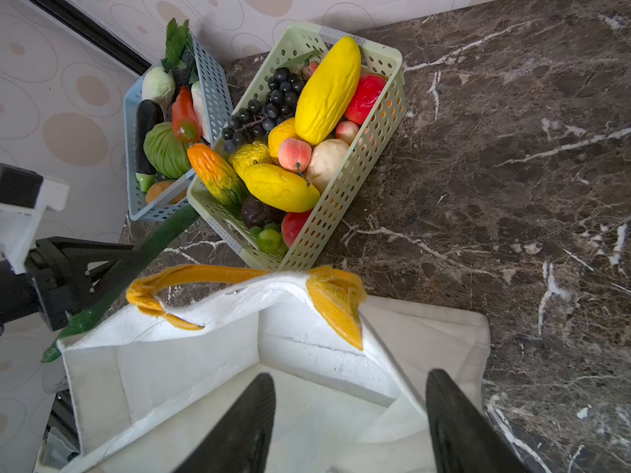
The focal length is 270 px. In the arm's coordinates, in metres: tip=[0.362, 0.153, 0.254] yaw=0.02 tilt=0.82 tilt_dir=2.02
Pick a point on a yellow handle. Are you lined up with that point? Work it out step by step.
Yellow handle: at (334, 286)
Going straight down, the gripper lands at: (378, 366)
Error right in the image ≈ -0.022 m
Error up in the image ≈ 0.035 m
Image right, in the arm's axes = (cos(yaw), sin(yaw)) = (cos(0.02), sin(0.02)) = (1.000, 0.020)
Image up, in the arm's axes = (-sin(yaw), cos(yaw)) = (-0.020, 1.000)
Move = error right × image right + error up × image up = -0.022 × (1.000, 0.020) + 0.035 × (-0.020, 1.000) = (-0.023, 0.035) m
Target = tip + move = (0.362, 0.153) + (-0.023, 0.035) = (0.339, 0.188) m
Distance to move = √((-0.023)² + 0.035²) = 0.042 m
Lined up (within 0.02 m)? 0.042 ≥ 0.02, so no
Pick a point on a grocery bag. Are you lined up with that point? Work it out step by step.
Grocery bag: at (342, 386)
Going straight down, the gripper lands at: (378, 366)
Error right in the image ≈ -0.116 m
Error up in the image ≈ -0.064 m
Image right, in the arm's axes = (cos(yaw), sin(yaw)) = (cos(0.02), sin(0.02)) = (1.000, 0.020)
Image up, in the arm's axes = (-sin(yaw), cos(yaw)) = (-0.020, 1.000)
Move = error right × image right + error up × image up = -0.116 × (1.000, 0.020) + (-0.064) × (-0.020, 1.000) = (-0.115, -0.066) m
Target = tip + move = (0.362, 0.153) + (-0.115, -0.066) = (0.247, 0.087) m
Distance to move = √((-0.115)² + (-0.066)²) = 0.133 m
Lined up (within 0.02 m)? 0.133 ≥ 0.02, so no
